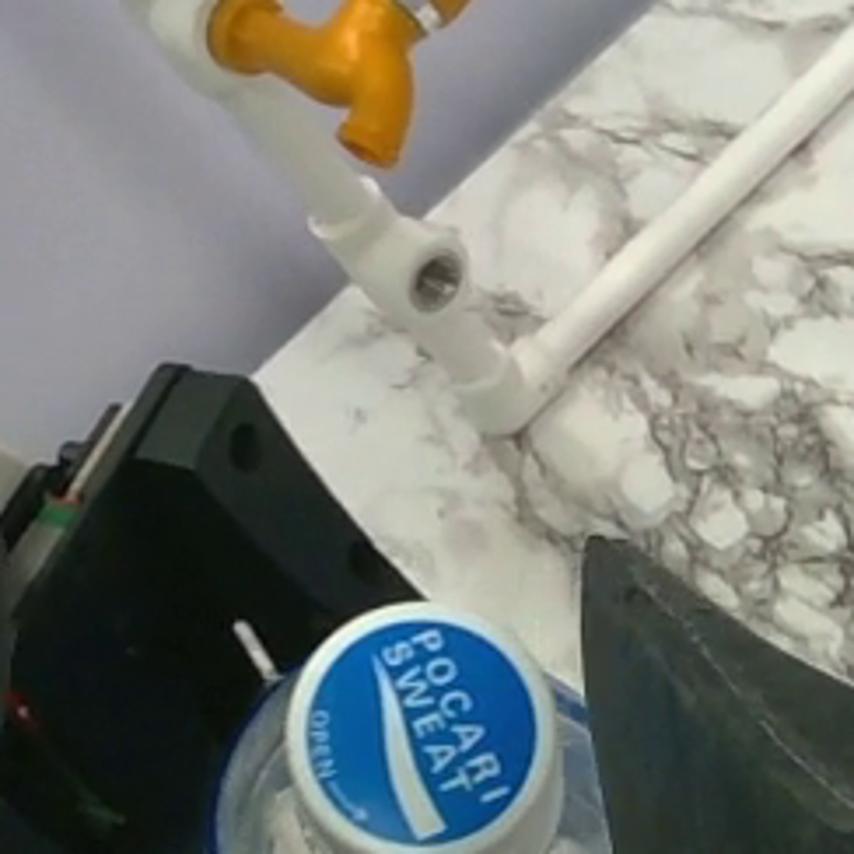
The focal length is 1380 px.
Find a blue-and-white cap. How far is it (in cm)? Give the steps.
Position in the image: (421, 719)
Opposite edges: (295, 791), (555, 733)
Apparent size = sqrt((555 - 295)**2 + (791 - 733)**2) = 266 px
Real size ~ 2.8 cm
Depth = focal length * real size / apparent size = 1380 * 2.8 / 266 = 14.5 cm
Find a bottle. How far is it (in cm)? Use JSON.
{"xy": [407, 841], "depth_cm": 14.2}
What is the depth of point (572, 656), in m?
0.611
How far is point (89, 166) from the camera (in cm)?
73.9
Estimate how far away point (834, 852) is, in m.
0.070
